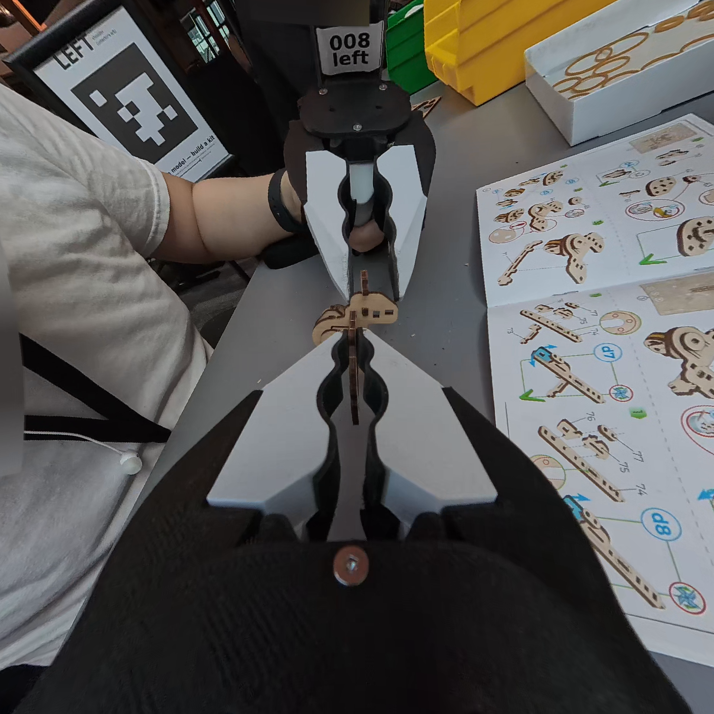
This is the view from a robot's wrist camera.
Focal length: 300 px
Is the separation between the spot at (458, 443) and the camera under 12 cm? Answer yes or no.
Yes.
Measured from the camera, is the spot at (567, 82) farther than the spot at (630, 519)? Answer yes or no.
Yes.
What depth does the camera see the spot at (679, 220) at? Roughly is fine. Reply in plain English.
The spot at (679, 220) lies at roughly 16 cm from the camera.
